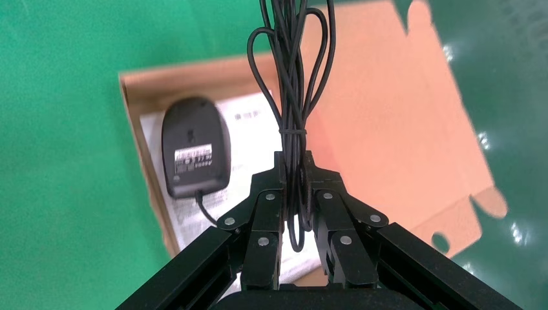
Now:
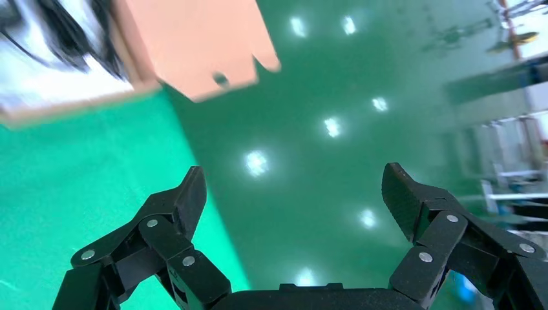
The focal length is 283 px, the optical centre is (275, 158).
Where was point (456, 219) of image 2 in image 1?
on the gripper
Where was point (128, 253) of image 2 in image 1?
on the gripper
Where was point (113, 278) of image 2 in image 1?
on the gripper
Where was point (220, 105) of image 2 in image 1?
hidden
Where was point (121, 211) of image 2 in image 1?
out of view
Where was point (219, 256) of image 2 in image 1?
out of view
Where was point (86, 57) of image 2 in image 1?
hidden
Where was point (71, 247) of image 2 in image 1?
out of view
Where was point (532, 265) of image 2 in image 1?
on the gripper
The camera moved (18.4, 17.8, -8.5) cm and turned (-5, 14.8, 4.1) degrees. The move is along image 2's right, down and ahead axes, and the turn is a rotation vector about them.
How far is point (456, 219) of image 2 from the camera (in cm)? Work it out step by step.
Match in image 1: it moves with the camera, so can't triangulate
Depth: about 9.8 cm
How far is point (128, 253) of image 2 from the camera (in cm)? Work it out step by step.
Match in image 1: it moves with the camera, so can't triangulate
Depth: about 9.3 cm
